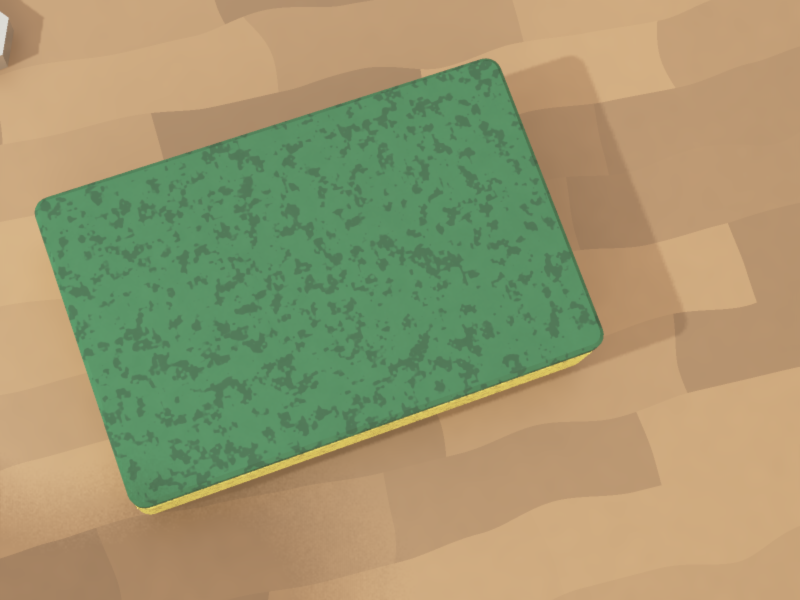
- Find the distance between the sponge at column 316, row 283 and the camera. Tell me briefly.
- Approximately 34.4 centimetres.
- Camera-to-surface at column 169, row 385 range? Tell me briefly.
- I'd say 33.6 centimetres.
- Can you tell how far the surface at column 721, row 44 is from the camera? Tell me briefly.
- Close to 39.2 centimetres.
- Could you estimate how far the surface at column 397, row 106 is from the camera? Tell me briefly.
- 35.4 centimetres from the camera.
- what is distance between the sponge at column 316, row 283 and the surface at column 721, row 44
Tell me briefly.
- I'd say 12.6 centimetres.
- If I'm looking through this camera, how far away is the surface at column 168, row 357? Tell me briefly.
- Estimated at 33.7 centimetres.
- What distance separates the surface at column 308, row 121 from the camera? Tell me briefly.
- Its depth is about 35.1 centimetres.
